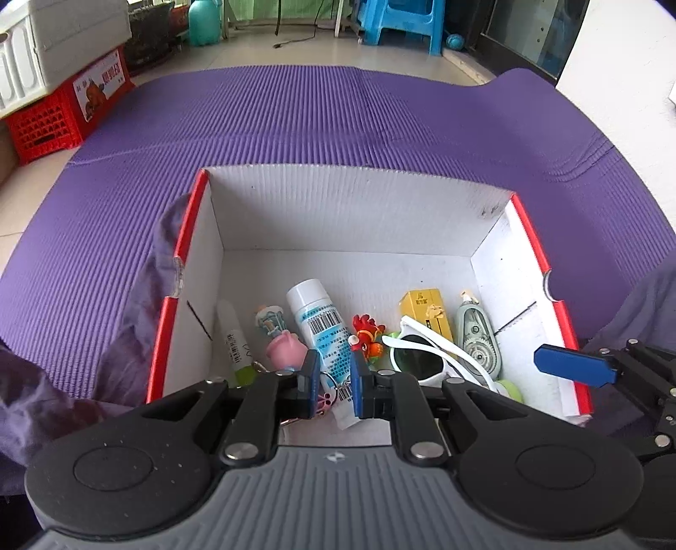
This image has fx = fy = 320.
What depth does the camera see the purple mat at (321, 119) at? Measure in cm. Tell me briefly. Approximately 52.8 cm.
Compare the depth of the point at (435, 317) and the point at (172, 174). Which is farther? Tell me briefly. The point at (172, 174) is the farther one.
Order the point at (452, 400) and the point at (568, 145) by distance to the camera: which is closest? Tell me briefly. The point at (452, 400) is closer to the camera.
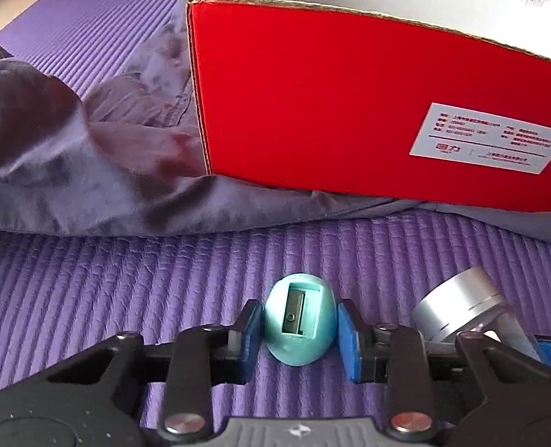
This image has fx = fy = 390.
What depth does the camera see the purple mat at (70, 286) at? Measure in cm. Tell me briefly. Approximately 17.7 cm.
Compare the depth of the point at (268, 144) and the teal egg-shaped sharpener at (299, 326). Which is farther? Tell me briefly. The point at (268, 144) is the farther one.
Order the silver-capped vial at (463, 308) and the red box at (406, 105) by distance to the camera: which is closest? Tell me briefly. The silver-capped vial is closer to the camera.
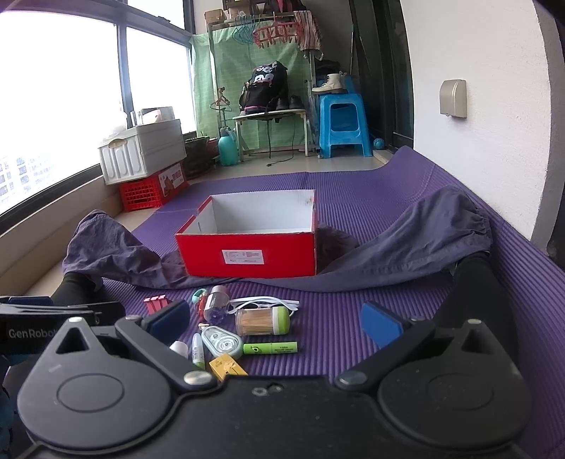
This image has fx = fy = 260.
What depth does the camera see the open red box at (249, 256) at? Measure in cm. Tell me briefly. Approximately 50.1 cm.
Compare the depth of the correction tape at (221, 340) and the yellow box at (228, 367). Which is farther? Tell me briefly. The correction tape is the farther one.
